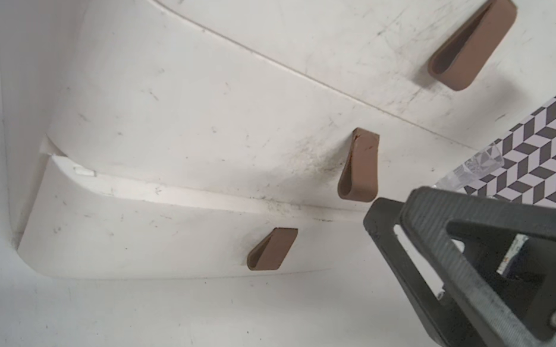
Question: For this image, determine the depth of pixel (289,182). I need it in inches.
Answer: 8.8 inches.

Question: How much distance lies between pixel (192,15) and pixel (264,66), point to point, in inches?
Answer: Just about 1.3 inches.

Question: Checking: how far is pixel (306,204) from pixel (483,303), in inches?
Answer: Around 4.9 inches.

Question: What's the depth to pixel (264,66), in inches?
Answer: Pixel (264,66) sits about 5.9 inches away.

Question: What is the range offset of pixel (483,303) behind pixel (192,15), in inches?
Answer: Pixel (483,303) is farther by 0.9 inches.

